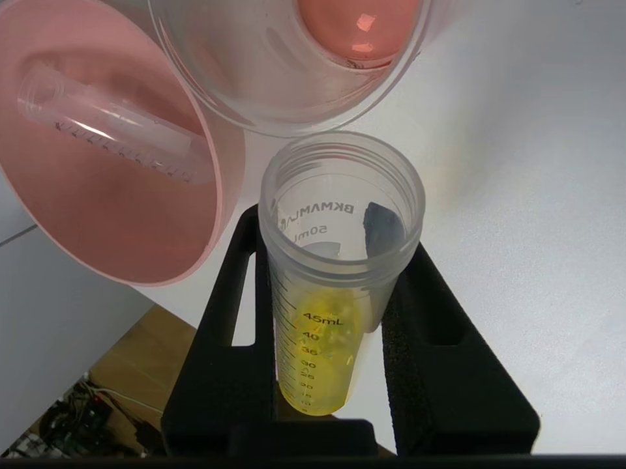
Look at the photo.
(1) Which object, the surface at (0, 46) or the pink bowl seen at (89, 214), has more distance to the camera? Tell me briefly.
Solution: The pink bowl seen at (89, 214), I'd say.
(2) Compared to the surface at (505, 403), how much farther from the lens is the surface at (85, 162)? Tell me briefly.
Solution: Around 7.5 in deeper.
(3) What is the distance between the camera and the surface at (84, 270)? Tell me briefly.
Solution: 20.4 in from the camera.
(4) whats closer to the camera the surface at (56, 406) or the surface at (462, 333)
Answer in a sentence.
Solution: The surface at (462, 333) sits closer.
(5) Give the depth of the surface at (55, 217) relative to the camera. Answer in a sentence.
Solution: I'd estimate 9.6 in.
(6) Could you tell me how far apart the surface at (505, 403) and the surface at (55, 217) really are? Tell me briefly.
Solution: About 10.2 in.
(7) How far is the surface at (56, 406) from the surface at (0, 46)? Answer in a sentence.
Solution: That's roughly 103.7 in.
